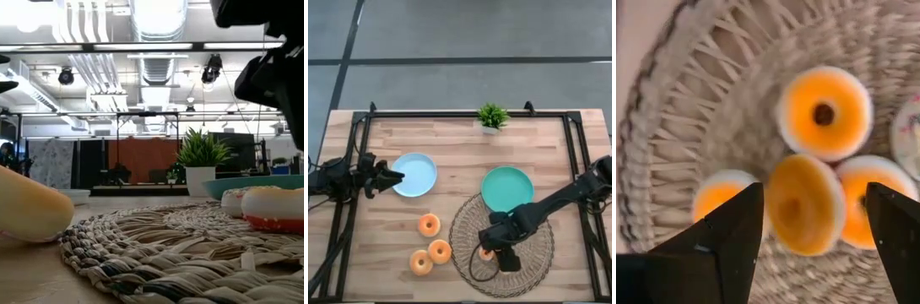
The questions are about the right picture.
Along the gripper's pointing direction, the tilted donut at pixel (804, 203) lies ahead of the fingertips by 0.7 inches.
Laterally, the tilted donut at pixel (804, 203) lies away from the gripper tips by 0.2 inches left.
